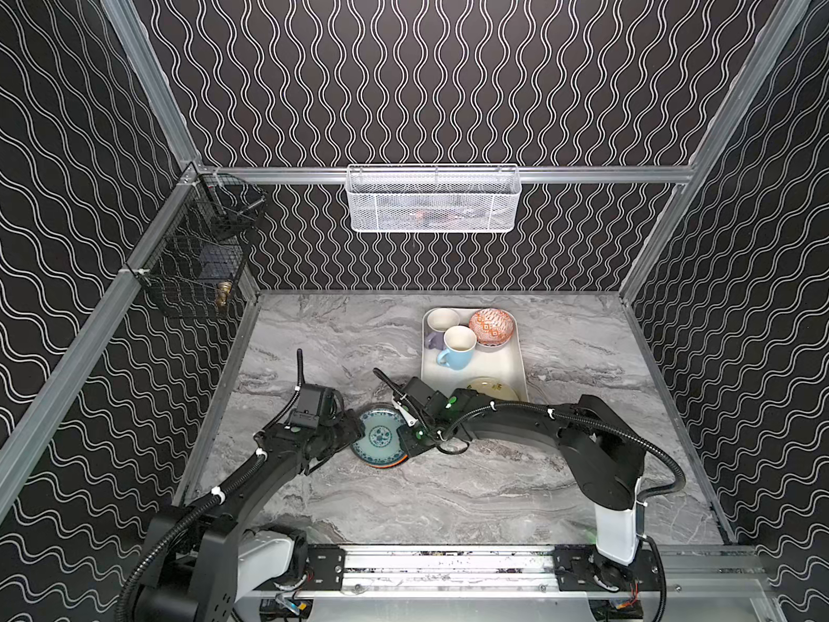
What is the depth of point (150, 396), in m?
0.804
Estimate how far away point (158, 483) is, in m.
0.828
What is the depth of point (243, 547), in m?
0.560
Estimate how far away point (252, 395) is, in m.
1.004
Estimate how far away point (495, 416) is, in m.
0.597
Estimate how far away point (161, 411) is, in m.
0.834
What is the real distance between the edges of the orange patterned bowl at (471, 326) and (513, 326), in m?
0.114
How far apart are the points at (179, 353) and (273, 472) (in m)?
0.515
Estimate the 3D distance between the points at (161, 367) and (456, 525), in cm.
70.8
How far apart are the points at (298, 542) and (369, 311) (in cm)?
66.3
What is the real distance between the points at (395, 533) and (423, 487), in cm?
10.9
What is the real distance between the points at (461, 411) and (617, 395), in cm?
56.6
